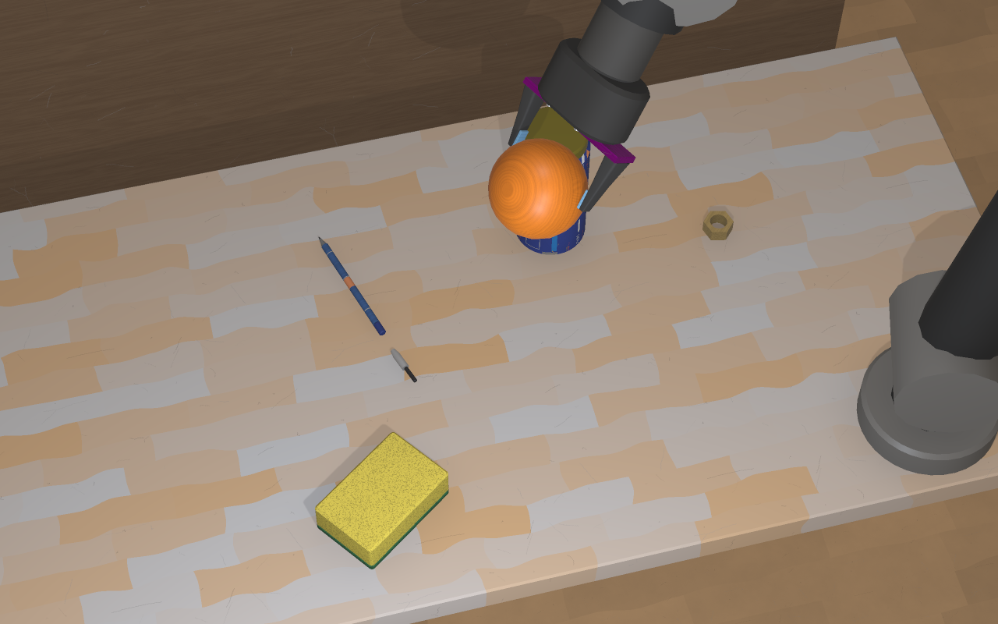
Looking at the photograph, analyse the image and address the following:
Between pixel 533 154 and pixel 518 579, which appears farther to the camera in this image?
pixel 518 579

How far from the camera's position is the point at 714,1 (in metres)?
1.640

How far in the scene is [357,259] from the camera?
211.7cm

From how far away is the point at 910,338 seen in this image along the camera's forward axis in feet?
6.239

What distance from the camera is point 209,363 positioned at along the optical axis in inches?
80.62

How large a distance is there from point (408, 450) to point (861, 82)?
65.1 cm

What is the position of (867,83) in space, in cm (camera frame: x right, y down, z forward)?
(38.0, -23.6, 224.6)

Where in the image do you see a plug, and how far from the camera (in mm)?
[402, 363], 2041 mm

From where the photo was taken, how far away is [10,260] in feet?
6.932

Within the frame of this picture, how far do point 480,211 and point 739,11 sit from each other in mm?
457

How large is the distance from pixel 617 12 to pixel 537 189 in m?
0.158

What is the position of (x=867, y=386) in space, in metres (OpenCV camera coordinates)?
(0.338, 0.068, 1.998)

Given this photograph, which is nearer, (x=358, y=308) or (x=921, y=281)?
(x=921, y=281)

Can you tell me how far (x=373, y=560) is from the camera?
191.5 cm

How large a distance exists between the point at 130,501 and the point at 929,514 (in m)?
1.146

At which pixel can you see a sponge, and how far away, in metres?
(382, 500), 1.926 metres

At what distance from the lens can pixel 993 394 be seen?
1884mm

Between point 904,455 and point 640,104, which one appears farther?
point 904,455

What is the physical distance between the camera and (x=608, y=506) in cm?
196.5
